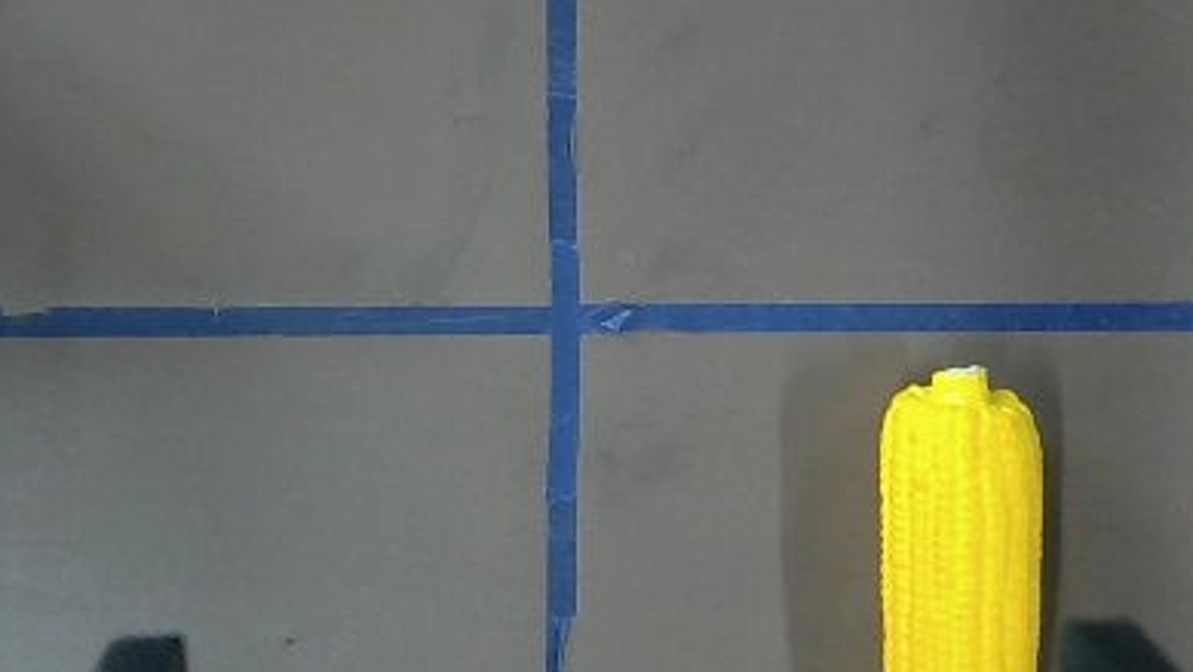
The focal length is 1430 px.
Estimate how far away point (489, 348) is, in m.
0.484
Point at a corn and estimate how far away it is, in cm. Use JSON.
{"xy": [955, 449], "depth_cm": 44.6}
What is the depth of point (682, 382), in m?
0.486
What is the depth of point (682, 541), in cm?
48.6
